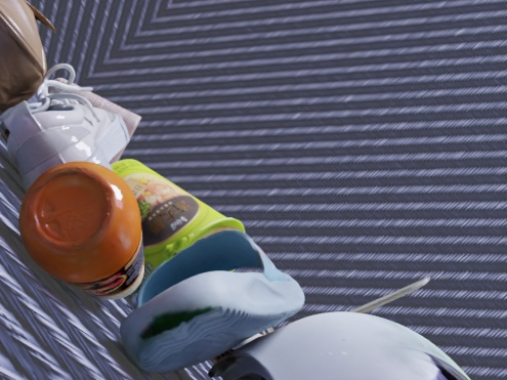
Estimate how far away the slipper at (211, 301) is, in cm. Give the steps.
Edge pixels: (125, 352), (286, 273)
Actual span across the view ≈ 12.0 cm
Span in the image = sqrt((286 - 125)^2 + (352 - 273)^2) = 179 px
Focal length ≈ 940 px
Depth = focal length * actual span / span in the image = 940 * 12.0 / 179 = 63.0 cm
